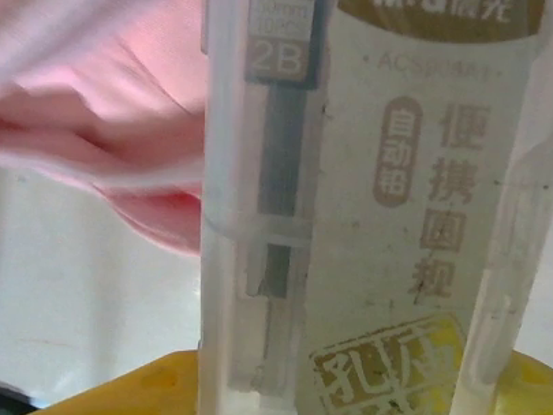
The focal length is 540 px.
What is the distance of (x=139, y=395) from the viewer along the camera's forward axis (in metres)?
0.079

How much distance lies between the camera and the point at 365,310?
0.248ft

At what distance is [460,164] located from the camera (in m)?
0.069

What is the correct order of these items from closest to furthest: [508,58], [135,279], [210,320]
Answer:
[508,58] < [210,320] < [135,279]

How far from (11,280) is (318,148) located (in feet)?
1.185

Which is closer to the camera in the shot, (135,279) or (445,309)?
(445,309)

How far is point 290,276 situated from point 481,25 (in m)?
0.042

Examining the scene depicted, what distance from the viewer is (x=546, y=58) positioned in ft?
0.202

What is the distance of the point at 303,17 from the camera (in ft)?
0.215

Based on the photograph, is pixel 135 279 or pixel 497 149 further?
pixel 135 279

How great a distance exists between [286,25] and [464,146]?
0.028 m

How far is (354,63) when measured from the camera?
0.067 meters

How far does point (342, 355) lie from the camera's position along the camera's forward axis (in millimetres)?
77

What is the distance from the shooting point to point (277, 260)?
78mm

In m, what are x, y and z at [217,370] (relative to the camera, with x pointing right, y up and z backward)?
(-0.009, -0.025, -0.084)

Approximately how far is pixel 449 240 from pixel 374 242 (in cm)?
1.0

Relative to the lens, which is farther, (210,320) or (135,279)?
(135,279)

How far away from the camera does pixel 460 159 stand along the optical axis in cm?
6.9

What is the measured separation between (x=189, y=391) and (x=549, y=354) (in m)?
0.189

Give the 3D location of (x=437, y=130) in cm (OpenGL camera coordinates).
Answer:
(2.1, 1.0, -6.8)

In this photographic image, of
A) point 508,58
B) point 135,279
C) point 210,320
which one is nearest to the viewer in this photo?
point 508,58

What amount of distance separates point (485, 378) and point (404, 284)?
0.068ft

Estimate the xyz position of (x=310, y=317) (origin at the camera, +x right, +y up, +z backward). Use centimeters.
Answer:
(0.5, -1.6, -7.8)
